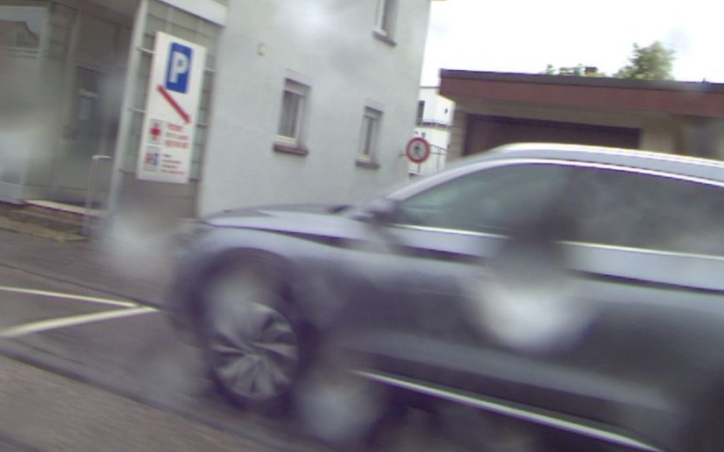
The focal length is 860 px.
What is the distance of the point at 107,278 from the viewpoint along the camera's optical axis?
825cm

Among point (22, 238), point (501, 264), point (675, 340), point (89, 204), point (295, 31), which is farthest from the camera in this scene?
point (295, 31)

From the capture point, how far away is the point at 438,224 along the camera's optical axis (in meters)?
4.59

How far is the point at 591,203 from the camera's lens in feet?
14.2

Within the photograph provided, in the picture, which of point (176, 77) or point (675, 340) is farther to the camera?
point (176, 77)

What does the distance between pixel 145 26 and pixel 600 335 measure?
883cm

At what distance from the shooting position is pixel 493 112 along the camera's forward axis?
13.3m

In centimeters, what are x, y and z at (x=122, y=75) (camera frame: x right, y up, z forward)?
(-397, 239, 1385)

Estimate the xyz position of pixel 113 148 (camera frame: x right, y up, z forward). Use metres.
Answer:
(-4.06, 1.21, 13.72)

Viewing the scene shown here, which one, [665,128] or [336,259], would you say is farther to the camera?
[665,128]

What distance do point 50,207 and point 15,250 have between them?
2.79 m

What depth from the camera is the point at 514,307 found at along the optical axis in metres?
4.31

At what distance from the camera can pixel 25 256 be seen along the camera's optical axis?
8.82m

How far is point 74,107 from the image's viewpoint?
12394 mm

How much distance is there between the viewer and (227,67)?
13269 mm

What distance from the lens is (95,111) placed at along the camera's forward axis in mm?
13443

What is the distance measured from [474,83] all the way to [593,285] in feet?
28.5

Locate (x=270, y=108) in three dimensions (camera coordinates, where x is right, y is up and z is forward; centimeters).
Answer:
(-159, 195, 1472)

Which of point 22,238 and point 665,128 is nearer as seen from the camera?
point 22,238

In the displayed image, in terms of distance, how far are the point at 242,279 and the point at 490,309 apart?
5.40 ft

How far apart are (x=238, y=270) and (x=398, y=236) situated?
1.08m

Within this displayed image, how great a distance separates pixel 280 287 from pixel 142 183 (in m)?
7.56

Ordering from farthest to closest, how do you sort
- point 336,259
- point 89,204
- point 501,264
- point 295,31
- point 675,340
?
1. point 295,31
2. point 89,204
3. point 336,259
4. point 501,264
5. point 675,340
